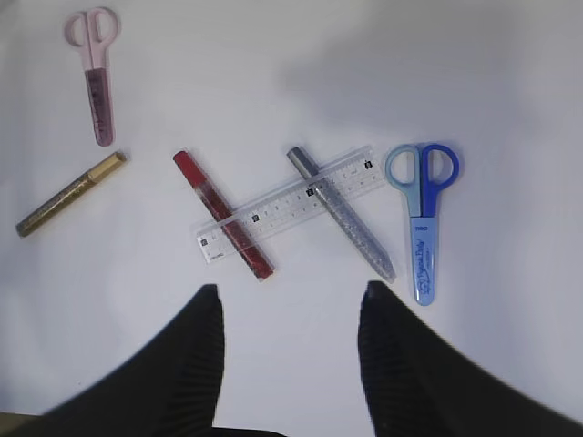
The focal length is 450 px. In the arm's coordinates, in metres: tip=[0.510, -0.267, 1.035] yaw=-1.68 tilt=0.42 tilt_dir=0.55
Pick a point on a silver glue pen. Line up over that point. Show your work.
Silver glue pen: at (342, 214)
Going straight down, the gripper lands at: (363, 202)
Error right in the image: about -0.015 m
Error up in the image: about -0.009 m
Image right, in the arm's axes = (cos(yaw), sin(yaw)) = (cos(-1.68), sin(-1.68)) = (-0.109, -0.994)
Image up, in the arm's axes = (-sin(yaw), cos(yaw)) = (0.994, -0.109)
Move = error right * image right + error up * image up = -0.015 * (-0.109, -0.994) + (-0.009) * (0.994, -0.109) = (-0.007, 0.016) m
Goal = tip + move = (0.510, -0.267) + (-0.007, 0.016) = (0.503, -0.251) m
Length of the move = sqrt((-0.007)^2 + 0.016^2) = 0.017 m
Already lined up (within 0.02 m)? 0.017 < 0.02, so yes
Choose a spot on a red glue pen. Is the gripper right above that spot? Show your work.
Red glue pen: at (223, 214)
Going straight down, the gripper lands at: (363, 202)
Error right in the image: about -0.115 m
Error up in the image: about -0.012 m
Image right, in the arm's axes = (cos(yaw), sin(yaw)) = (cos(-1.68), sin(-1.68)) = (-0.109, -0.994)
Image up, in the arm's axes = (-sin(yaw), cos(yaw)) = (0.994, -0.109)
Move = error right * image right + error up * image up = -0.115 * (-0.109, -0.994) + (-0.012) * (0.994, -0.109) = (0.001, 0.116) m
Goal = tip + move = (0.510, -0.267) + (0.001, 0.116) = (0.511, -0.151) m
Length of the move = sqrt(0.001^2 + 0.116^2) = 0.116 m
Lined up (within 0.02 m)? 0.116 >= 0.02, so no
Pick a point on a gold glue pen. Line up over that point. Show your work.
Gold glue pen: at (68, 193)
Going straight down, the gripper lands at: (363, 202)
Error right in the image: about -0.267 m
Error up in the image: about 0.003 m
Image right, in the arm's axes = (cos(yaw), sin(yaw)) = (cos(-1.68), sin(-1.68)) = (-0.109, -0.994)
Image up, in the arm's axes = (-sin(yaw), cos(yaw)) = (0.994, -0.109)
Move = error right * image right + error up * image up = -0.267 * (-0.109, -0.994) + 0.003 * (0.994, -0.109) = (0.032, 0.265) m
Goal = tip + move = (0.510, -0.267) + (0.032, 0.265) = (0.542, -0.002) m
Length of the move = sqrt(0.032^2 + 0.265^2) = 0.267 m
Already lined up (within 0.02 m)? 0.267 >= 0.02, so no
